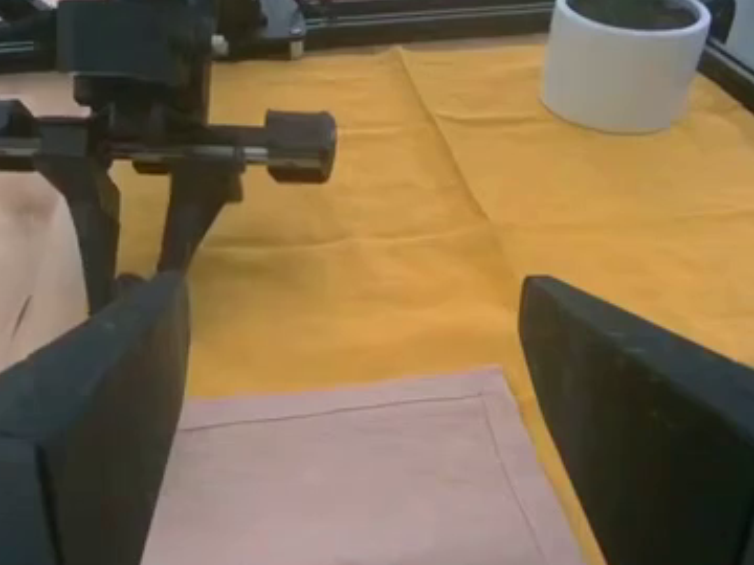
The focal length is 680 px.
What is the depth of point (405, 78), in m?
0.533
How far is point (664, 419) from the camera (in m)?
0.070
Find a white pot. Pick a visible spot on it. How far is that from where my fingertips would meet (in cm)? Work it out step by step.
Where the fingertips would meet: at (364, 315), depth ≈ 10.9 cm
White pot: at (621, 70), depth ≈ 43.7 cm
Forward = object depth − fingertip depth = 43.7 − 10.9 = 32.8 cm
Right of the fingertips ≈ 19.8 cm
Down from the fingertips ≈ -10.2 cm
Total distance = √(forward² + right² + down²) = √(32.8² + 19.8² + (-10.2)²) = 39.6 cm
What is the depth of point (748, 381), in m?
0.068
